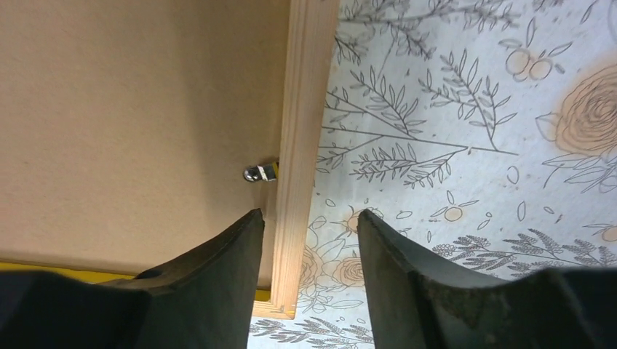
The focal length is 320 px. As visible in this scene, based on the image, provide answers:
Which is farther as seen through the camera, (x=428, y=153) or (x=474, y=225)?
(x=474, y=225)

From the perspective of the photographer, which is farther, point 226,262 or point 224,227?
point 224,227

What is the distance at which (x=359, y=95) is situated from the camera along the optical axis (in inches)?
5.23

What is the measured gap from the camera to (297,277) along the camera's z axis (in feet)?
0.584

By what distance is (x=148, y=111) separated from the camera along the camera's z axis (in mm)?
133

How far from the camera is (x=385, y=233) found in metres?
0.109

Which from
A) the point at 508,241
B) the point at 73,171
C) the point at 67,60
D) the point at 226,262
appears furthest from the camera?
the point at 508,241

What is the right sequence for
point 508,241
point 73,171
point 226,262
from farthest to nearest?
1. point 508,241
2. point 73,171
3. point 226,262

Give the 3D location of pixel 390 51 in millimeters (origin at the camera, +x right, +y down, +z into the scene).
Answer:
(31, -50, 123)

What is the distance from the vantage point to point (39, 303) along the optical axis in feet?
0.107

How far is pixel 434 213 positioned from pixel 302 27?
112 millimetres

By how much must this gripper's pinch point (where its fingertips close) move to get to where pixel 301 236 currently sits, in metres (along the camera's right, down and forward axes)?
(-0.004, 0.013, 0.017)

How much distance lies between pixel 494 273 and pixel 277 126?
15.5 cm

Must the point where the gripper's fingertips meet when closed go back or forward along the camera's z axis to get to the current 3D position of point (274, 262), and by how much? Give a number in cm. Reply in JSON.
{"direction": "forward", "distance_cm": 2.2}

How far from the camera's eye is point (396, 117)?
0.450 feet

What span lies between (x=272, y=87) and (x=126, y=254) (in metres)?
0.128

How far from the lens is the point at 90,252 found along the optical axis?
0.177 metres

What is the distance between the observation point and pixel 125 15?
0.114 metres

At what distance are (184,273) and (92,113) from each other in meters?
0.100

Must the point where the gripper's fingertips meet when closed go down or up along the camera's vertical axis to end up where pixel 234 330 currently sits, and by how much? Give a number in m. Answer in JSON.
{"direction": "down", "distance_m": 0.028}

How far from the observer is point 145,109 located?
5.21 inches

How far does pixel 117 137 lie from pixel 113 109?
13mm

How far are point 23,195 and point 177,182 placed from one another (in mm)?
81

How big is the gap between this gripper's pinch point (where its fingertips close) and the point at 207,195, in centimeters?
5.2

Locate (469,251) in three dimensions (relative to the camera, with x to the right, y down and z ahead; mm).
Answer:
(90, 42, 177)

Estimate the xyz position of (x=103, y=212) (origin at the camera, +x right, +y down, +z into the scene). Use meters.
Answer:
(-0.107, 0.018, 0.161)

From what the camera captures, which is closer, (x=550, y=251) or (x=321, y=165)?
(x=321, y=165)
